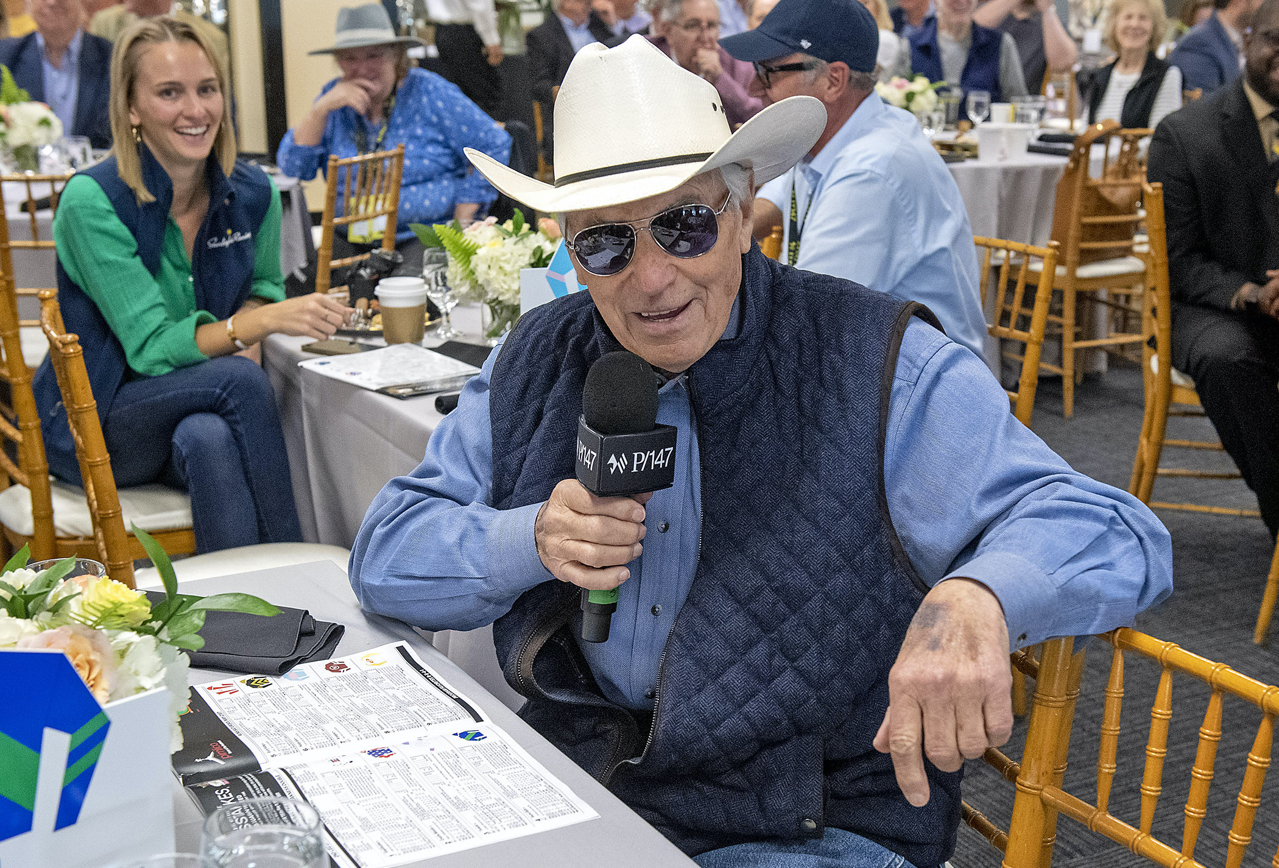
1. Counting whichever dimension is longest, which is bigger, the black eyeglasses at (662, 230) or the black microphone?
The black microphone
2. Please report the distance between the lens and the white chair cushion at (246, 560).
7.4ft
